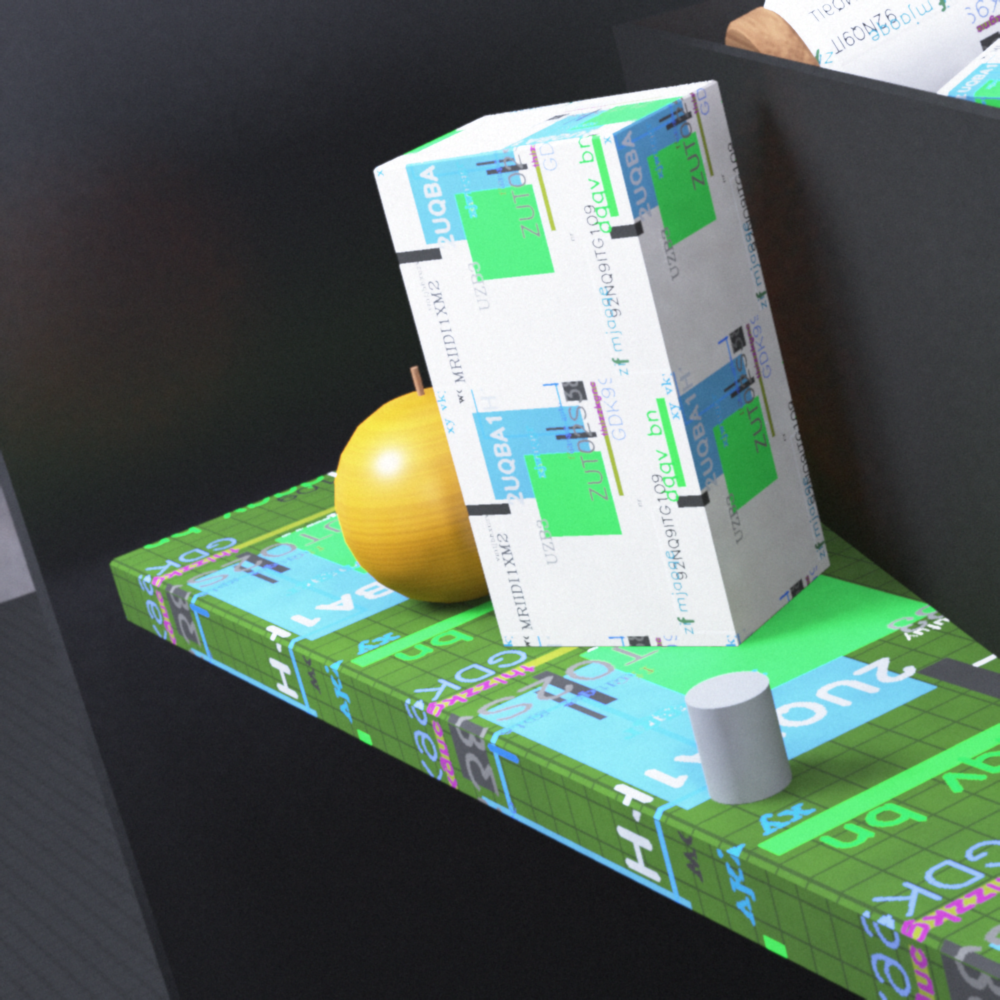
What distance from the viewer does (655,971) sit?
1.346 m

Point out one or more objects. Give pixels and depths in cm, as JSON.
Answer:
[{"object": "box", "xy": [608, 371], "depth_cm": 78.8}]

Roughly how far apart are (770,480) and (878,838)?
19.4cm

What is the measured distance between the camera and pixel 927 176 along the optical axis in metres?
0.673

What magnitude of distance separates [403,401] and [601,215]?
15.7cm

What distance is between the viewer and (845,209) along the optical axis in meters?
0.754

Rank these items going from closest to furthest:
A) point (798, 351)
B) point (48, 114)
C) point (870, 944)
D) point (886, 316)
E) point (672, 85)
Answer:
point (870, 944), point (886, 316), point (798, 351), point (672, 85), point (48, 114)

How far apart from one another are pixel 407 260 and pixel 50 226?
365 mm

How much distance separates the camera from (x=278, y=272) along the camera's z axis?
46.87 inches

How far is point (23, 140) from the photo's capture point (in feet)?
3.689

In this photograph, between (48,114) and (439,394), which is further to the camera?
(48,114)

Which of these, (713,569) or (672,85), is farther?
(672,85)

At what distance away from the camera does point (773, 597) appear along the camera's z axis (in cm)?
81.9

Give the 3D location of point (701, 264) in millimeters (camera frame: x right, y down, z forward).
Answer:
(63, -73, 791)

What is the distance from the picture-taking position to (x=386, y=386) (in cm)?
122.5

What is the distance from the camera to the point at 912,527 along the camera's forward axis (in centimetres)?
78.6

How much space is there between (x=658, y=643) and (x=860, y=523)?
0.083 m

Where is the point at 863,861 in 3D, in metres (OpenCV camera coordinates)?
(0.091, 0.091, 0.640)
